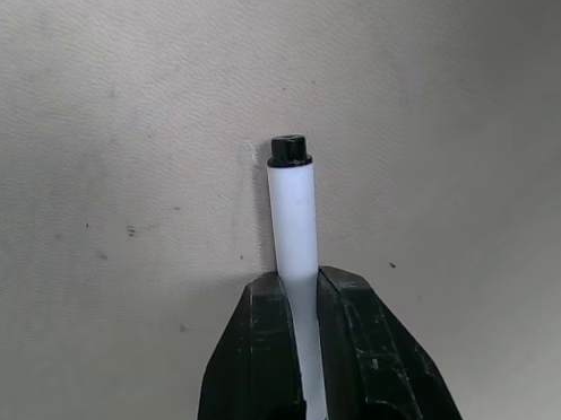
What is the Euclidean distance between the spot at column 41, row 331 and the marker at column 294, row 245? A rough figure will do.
around 67mm
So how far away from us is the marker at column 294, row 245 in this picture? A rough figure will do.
around 94mm
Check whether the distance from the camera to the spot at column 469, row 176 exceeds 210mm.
no
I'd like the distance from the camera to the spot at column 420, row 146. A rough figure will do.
around 110mm
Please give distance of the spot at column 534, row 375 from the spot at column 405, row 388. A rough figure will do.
around 109mm
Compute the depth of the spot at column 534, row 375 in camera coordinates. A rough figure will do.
around 146mm
